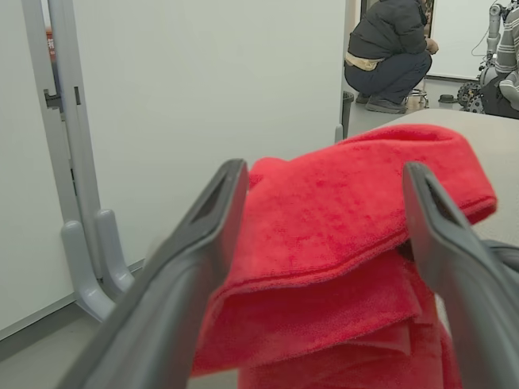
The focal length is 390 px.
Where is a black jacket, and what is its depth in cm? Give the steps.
Location: (388, 34)
Edge pixels: (363, 18), (426, 18)
Size in the image = 426 - 363 = 63 px
Actual size: about 36.9 cm
Depth = focal length * actual size / size in the image = 390 * 36.9 / 63 = 228.4 cm
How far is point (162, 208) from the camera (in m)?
0.93
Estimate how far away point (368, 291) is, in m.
0.10
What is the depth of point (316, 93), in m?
1.35
